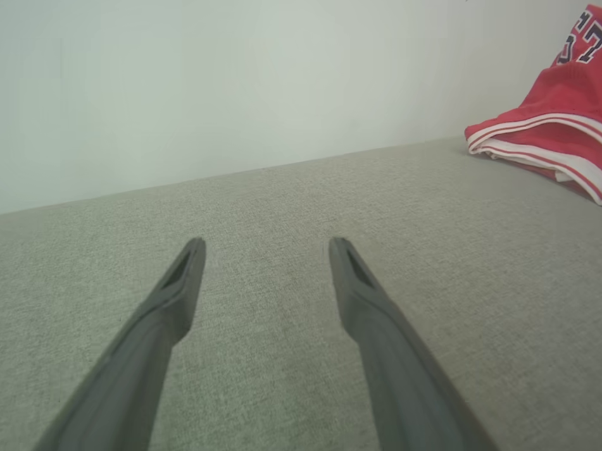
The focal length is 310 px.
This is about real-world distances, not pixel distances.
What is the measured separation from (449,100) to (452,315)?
0.661 meters

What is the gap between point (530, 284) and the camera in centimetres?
20.4

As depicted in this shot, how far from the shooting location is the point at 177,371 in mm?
138

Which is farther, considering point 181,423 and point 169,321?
point 181,423

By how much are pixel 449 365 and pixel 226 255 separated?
5.72 inches

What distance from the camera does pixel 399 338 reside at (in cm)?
7.1

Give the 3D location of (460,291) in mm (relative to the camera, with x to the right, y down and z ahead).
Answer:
(96, 40, 196)

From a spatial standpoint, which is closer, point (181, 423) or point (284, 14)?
point (181, 423)

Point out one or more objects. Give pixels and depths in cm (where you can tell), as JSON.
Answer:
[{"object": "garment", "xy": [573, 104]}, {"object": "wall", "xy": [111, 93], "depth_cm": 42.0}]

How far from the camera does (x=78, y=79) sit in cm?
39.4

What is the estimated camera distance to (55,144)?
1.352 feet

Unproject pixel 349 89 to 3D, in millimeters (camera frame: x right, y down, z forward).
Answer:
(88, -251, 591)

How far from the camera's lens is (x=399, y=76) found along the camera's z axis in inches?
24.64

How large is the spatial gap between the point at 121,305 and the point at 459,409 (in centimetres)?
17.4

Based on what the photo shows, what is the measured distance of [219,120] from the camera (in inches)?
20.02

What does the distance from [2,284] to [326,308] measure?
0.213 meters

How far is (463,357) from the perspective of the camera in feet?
0.521

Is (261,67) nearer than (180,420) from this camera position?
No
